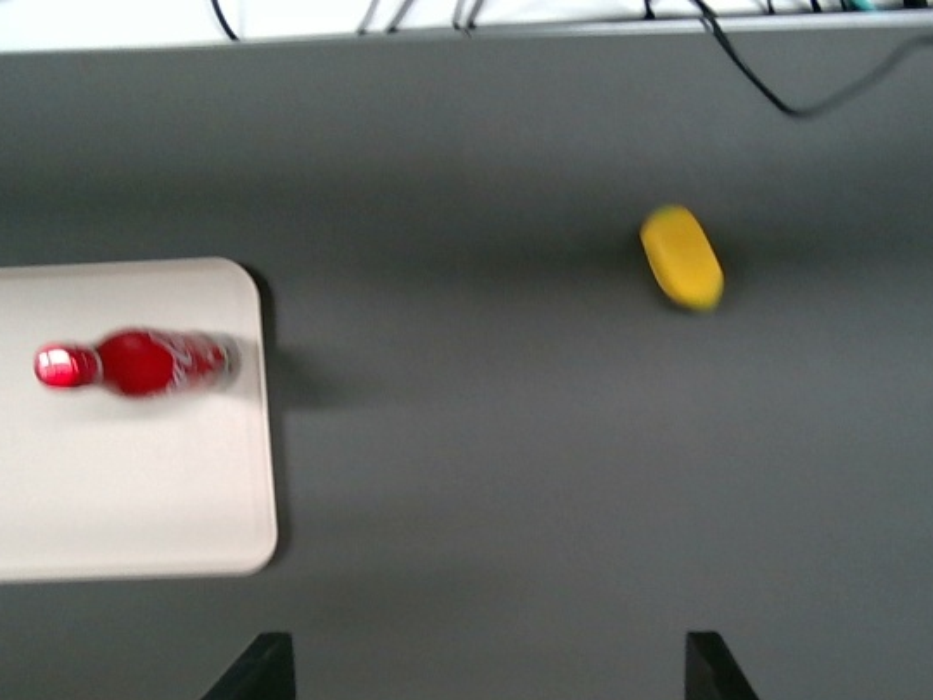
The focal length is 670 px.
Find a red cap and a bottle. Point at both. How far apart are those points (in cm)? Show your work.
Red cap: pixel (61, 367), depth ≈ 38.3 cm
Bottle: pixel (139, 362), depth ≈ 43.8 cm
Difference in the image plane ≈ 1.5 cm
Depth difference = 43.8 − 38.3 = 5.5 cm
Distance = √(difference in the image plane² + depth difference²) = √(1.5² + 5.5²) = 5.7 cm
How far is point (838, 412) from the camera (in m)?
0.574
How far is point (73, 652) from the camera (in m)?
0.590
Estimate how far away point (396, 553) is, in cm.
58.3
